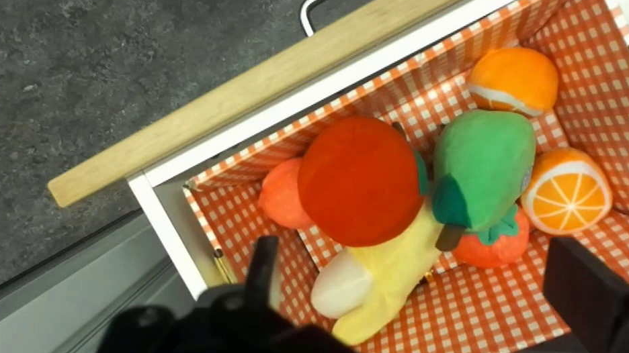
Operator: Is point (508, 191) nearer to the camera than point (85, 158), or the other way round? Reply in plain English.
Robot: Pretty sure it's point (508, 191).
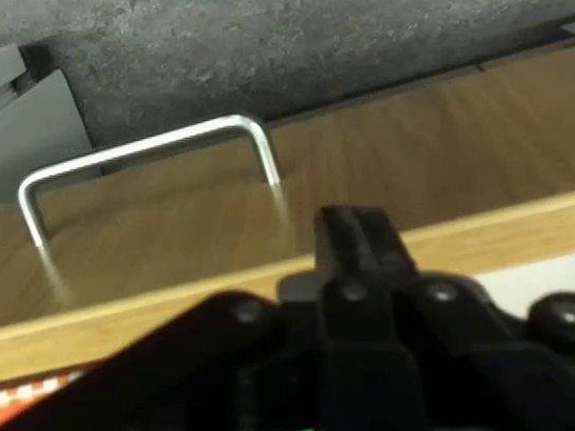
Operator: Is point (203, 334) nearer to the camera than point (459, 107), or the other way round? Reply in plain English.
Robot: Pretty sure it's point (203, 334).
